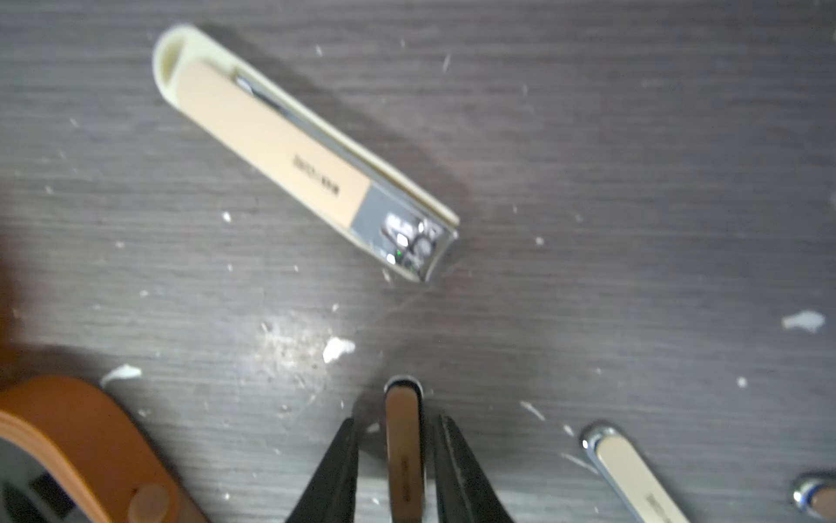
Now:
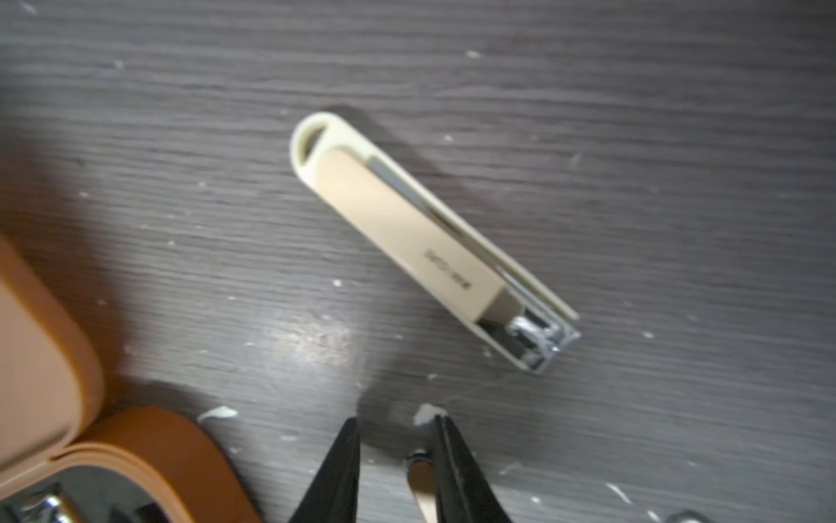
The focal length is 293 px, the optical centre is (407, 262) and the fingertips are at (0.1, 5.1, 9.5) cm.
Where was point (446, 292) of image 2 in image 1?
[319, 201]
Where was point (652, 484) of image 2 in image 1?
[563, 397]
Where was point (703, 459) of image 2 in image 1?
[607, 364]
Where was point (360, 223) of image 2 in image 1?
[227, 137]
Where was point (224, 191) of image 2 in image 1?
[97, 127]
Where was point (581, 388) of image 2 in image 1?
[481, 304]
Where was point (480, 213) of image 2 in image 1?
[360, 128]
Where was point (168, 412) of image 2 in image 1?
[68, 379]
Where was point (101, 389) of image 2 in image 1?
out of view
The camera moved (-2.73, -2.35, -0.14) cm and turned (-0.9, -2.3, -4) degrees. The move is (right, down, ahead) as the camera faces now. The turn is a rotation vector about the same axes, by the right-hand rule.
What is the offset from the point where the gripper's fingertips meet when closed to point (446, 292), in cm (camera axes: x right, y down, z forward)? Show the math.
In image 1: (319, 201)
Lens distortion: small
With the camera's turn undone = (319, 201) rotated by (0.9, 2.3, 4) degrees = (336, 191)
Shift in x = 336 - 446 = -110 px
Pixels from centre = 336 - 407 = -71 px
Depth = (focal length * move right - pixels from centre * move ahead) / shift = (293 * (-2.73) - (-71) * (-0.14)) / (-110) = (-799.89 - 9.94) / (-110) = -809.83 / (-110) = 7.4 cm
Right of the camera = (x - centre x) * depth / focal length = (446 - 407) * 7.4 / 293 = 1.0 cm
Down from the camera = (y - centre y) * depth / focal length = (292 - 262) * 7.4 / 293 = 0.8 cm
From the fingertips = (right, down, depth) - fingertips = (1.0, 0.8, 7.4) - (0.1, 5.1, 9.5) = (0.9, -4.3, -2.1) cm
Between the fingers? no
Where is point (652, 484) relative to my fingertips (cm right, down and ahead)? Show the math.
In image 1: (563, 397)
Lens distortion: small
With the camera's turn undone = (563, 397) rotated by (0.9, 2.3, 4) degrees = (567, 405)
Shift in x = 567 - 652 = -85 px
Pixels from centre = 567 - 407 = 160 px
Depth = (focal length * move right - pixels from centre * move ahead) / shift = (293 * (-2.73) - 160 * (-0.14)) / (-85) = (-799.89 - (-22.4)) / (-85) = -777.49 / (-85) = 9.1 cm
Right of the camera ~ 7.7 cm
Down from the camera ~ 6.5 cm
From the fingertips = (right, down, depth) - fingertips = (7.7, 6.5, 9.1) - (0.1, 5.1, 9.5) = (7.6, 1.4, -0.4) cm
Between the fingers? no
